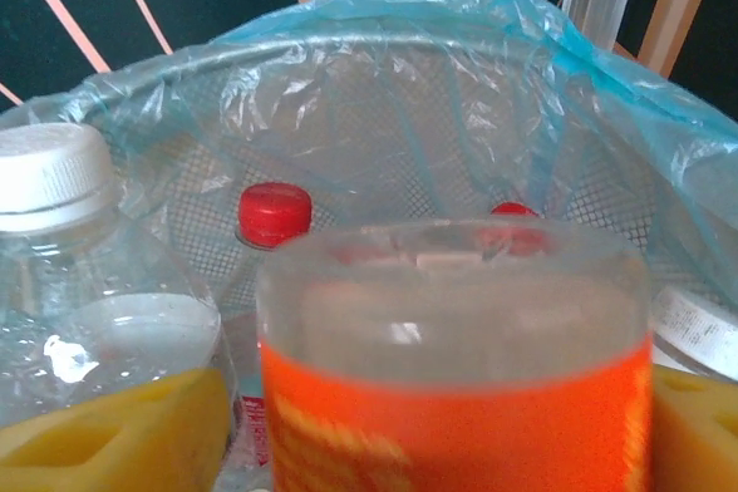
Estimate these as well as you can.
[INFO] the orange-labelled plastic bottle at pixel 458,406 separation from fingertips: 3.6 cm
